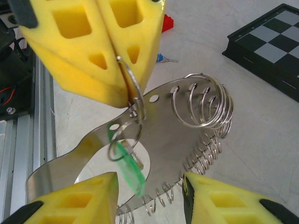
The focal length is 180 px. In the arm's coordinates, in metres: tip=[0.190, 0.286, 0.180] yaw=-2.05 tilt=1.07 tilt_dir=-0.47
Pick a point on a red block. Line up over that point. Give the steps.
Red block: at (168, 24)
Spot straight below the gripper: (154, 216)
Gap right in the image ≈ 0.046 m
Gap up in the image ≈ 0.402 m
Image right, in the arm's axes = (cos(yaw), sin(yaw)) = (cos(-2.05), sin(-2.05)) = (-0.461, -0.887)
Image up, in the arm's axes = (-sin(yaw), cos(yaw)) = (0.887, -0.461)
Move = gap right × image right + gap up × image up = 0.046 × (-0.461, -0.887) + 0.402 × (0.887, -0.461) = (0.335, -0.226) m
New position = tip + move = (0.190, 0.286) + (0.335, -0.226) = (0.525, 0.060) m
Length of the move = √(0.335² + (-0.226)²) = 0.404 m
Already lined up (within 0.02 m)? 0.404 ≥ 0.02, so no
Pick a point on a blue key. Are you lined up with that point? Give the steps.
Blue key: at (164, 59)
Spot straight below the gripper: (154, 216)
Gap right in the image ≈ 0.030 m
Gap up in the image ≈ 0.293 m
Image right, in the arm's axes = (cos(yaw), sin(yaw)) = (cos(-2.05), sin(-2.05)) = (-0.461, -0.887)
Image up, in the arm's axes = (-sin(yaw), cos(yaw)) = (0.887, -0.461)
Move = gap right × image right + gap up × image up = 0.030 × (-0.461, -0.887) + 0.293 × (0.887, -0.461) = (0.246, -0.162) m
New position = tip + move = (0.190, 0.286) + (0.246, -0.162) = (0.436, 0.124) m
Length of the move = √(0.246² + (-0.162)²) = 0.295 m
Lined up (within 0.02 m)? 0.295 ≥ 0.02, so no
